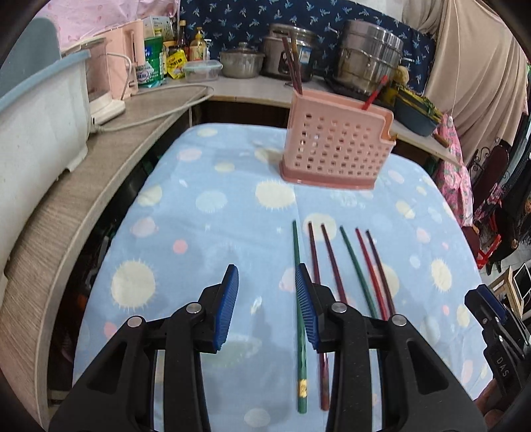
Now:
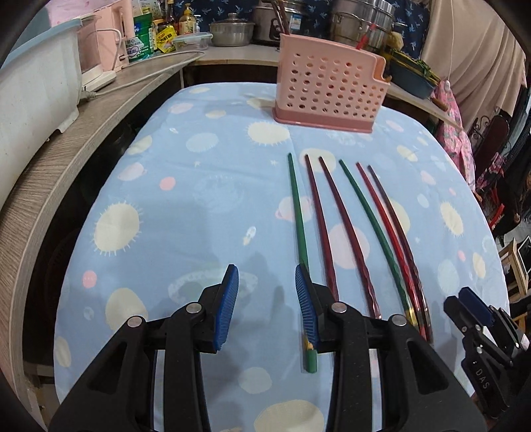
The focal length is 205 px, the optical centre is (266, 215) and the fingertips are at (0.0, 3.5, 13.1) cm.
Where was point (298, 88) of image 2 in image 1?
[307, 150]
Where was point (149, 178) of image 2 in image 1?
[162, 237]
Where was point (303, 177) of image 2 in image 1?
[305, 247]
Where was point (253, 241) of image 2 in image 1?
[259, 310]
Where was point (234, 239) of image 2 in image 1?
[243, 307]
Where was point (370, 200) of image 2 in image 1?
[365, 268]
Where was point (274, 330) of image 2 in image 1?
[273, 381]
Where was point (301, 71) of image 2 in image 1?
[310, 133]
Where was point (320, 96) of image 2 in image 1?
[327, 157]
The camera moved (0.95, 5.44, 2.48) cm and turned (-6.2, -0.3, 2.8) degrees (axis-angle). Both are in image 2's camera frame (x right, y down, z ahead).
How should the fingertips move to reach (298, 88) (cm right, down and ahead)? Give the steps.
Same point in image 1: (307, 150)
Lens distortion: too large to triangulate
Depth by eye ≈ 25.8 cm
Right of the camera ≈ 4.8 cm
Down from the camera ≈ -18.7 cm
From the fingertips = (right, down, depth) - fingertips = (4.8, -18.7, 25.8) - (0.0, 3.5, 13.1) = (4.8, -22.2, 12.7) cm
Between the fingers? no
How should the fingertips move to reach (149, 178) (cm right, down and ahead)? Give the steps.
Same point in image 1: (162, 237)
Lens distortion: too large to triangulate
Depth by eye ≈ 21.7 cm
Right of the camera ≈ -14.2 cm
Down from the camera ≈ -4.5 cm
From the fingertips = (right, down, depth) - fingertips = (-14.2, -4.5, 21.7) - (0.0, 3.5, 13.1) = (-14.2, -8.0, 8.6) cm
Between the fingers? no
